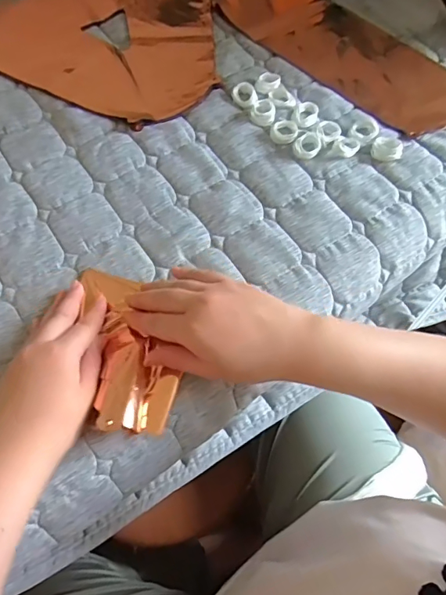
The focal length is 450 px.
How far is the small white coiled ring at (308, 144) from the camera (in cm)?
49.7
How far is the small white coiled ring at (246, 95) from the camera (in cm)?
52.8
